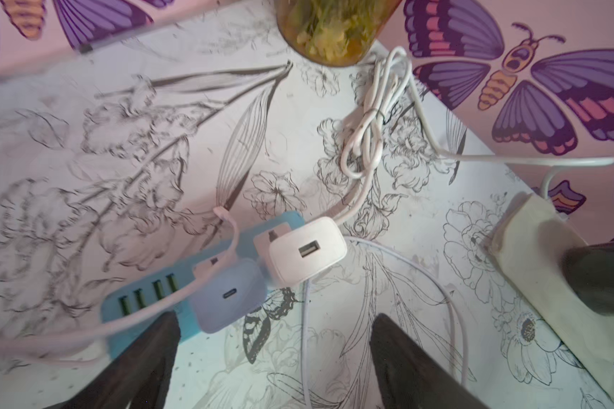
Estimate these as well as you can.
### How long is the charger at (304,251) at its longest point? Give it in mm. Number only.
48

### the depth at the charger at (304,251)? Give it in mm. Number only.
140

